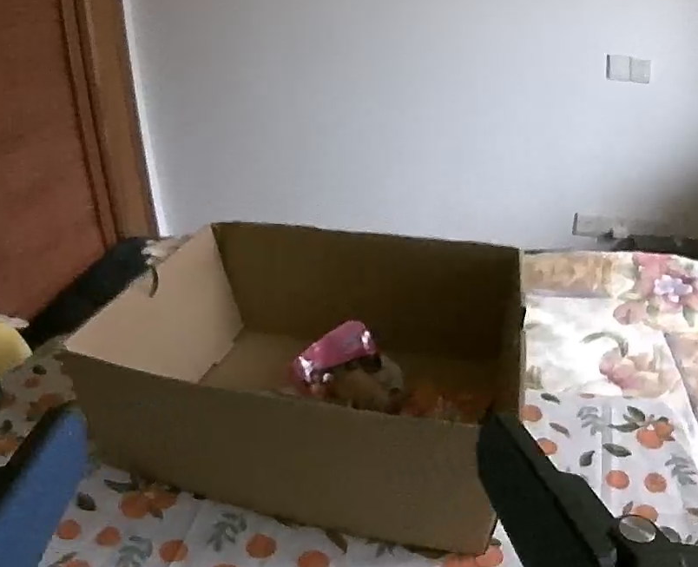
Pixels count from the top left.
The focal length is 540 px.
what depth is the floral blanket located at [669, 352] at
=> Close to 90.2 cm.
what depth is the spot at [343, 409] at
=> Close to 27.9 cm.
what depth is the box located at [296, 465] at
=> Close to 31.4 cm.
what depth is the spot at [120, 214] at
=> Close to 121.9 cm.
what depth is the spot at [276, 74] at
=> Close to 193.0 cm.
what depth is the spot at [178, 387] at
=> Close to 30.6 cm.
